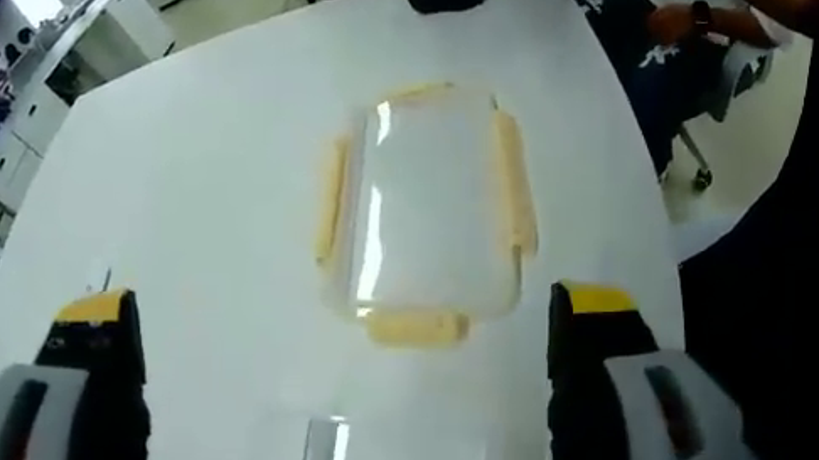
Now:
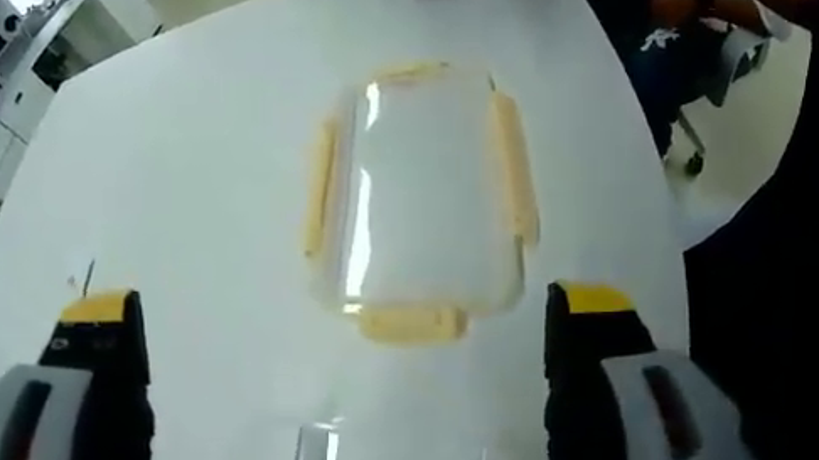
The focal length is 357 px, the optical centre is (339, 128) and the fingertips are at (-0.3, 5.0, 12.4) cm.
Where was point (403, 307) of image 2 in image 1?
[408, 312]
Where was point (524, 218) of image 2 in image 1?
[523, 230]
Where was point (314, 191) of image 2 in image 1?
[325, 205]
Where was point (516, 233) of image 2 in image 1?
[515, 244]
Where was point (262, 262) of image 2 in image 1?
[275, 270]
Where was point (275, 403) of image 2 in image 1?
[281, 404]
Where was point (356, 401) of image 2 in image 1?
[361, 402]
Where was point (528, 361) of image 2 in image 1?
[529, 363]
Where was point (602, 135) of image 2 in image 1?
[601, 152]
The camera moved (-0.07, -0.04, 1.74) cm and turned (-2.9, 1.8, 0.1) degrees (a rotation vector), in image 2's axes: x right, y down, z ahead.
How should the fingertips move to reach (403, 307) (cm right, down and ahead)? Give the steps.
Match in image 1: (408, 312)
Lens distortion: too large to triangulate
Depth by eye ≈ 20.5 cm
Right of the camera ≈ 4.1 cm
Down from the camera ≈ 11.5 cm
Offset = (right, down, depth) - fingertips = (4.1, 11.5, 20.5) - (-0.3, 5.0, 12.4) = (4.4, 6.5, 8.1) cm
Would closing now pinch that exact spot? no
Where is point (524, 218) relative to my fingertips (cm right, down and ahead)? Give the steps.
Match in image 1: (523, 230)
Lens distortion: too large to triangulate
Depth by eye ≈ 20.3 cm
Right of the camera ≈ 12.0 cm
Down from the camera ≈ 5.8 cm
Offset = (right, down, depth) - fingertips = (12.0, 5.8, 20.3) - (-0.3, 5.0, 12.4) = (12.3, 0.8, 7.9) cm
Would closing now pinch that exact spot? no
